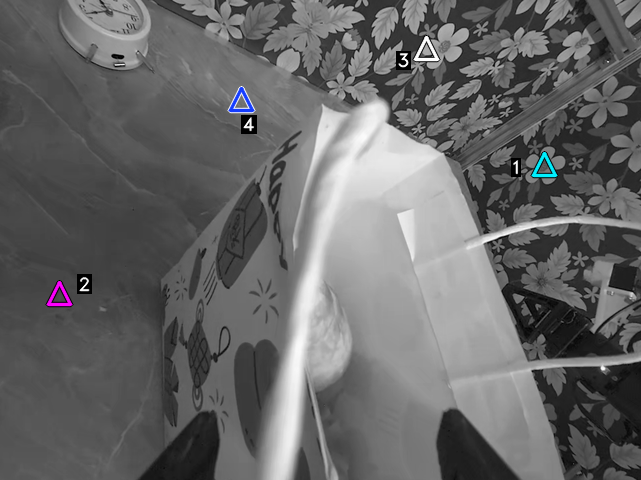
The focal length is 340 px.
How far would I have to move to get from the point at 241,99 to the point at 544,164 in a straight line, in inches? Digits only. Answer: 29.0
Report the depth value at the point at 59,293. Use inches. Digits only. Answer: 11.5
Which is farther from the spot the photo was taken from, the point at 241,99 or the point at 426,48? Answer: point at 426,48
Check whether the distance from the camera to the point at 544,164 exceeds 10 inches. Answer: Yes
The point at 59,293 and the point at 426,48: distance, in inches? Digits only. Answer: 26.5
